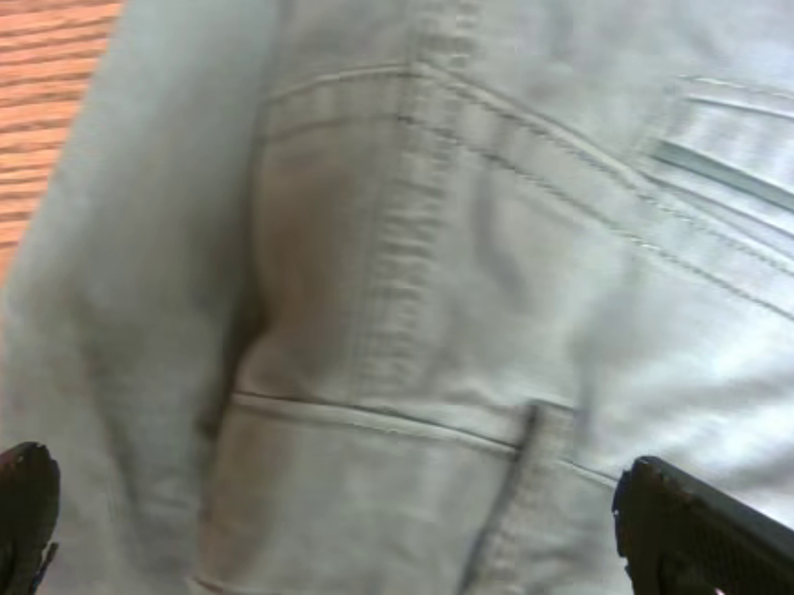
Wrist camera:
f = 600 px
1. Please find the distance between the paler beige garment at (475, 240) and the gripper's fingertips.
Roughly 7.2 centimeters.
